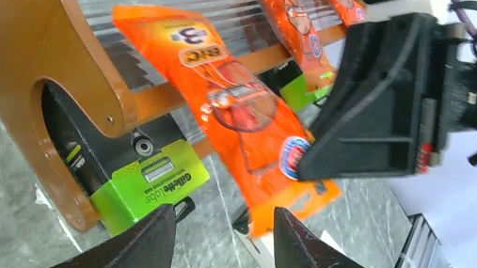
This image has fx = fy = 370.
Q1. What's the approach-axis offset to the packet at (232,111) from the fingertips? Tell me briefly.
A1. Estimated 3.0 in.

